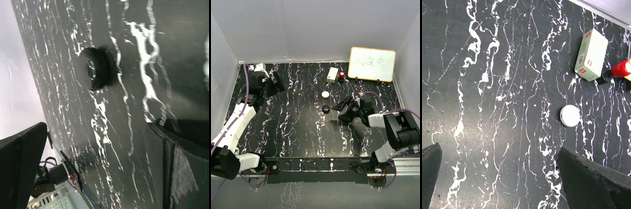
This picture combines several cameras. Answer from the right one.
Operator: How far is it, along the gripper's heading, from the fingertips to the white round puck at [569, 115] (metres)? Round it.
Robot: Roughly 0.21 m.
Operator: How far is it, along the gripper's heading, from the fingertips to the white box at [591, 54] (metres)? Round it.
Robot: Roughly 0.33 m.
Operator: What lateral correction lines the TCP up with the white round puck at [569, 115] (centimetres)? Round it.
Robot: Right by 15 cm.
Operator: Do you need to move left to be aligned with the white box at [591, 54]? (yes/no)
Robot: No.
